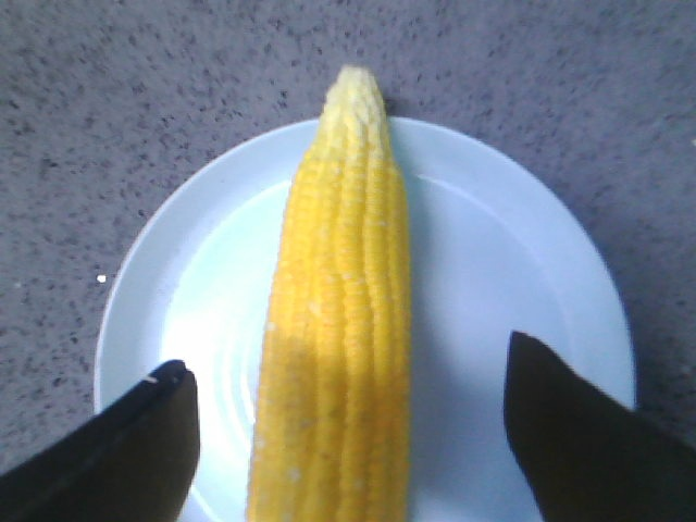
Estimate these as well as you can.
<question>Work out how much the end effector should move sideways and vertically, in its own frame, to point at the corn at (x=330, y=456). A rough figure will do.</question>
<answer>0.01 meters left and 0.04 meters down</answer>
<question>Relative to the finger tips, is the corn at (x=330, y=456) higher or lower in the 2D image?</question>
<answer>Lower</answer>
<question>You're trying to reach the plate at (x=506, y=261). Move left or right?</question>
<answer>Right</answer>
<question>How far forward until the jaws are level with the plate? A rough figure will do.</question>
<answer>0.09 meters</answer>
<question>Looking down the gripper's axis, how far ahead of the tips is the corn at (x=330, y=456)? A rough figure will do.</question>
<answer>0.03 meters</answer>
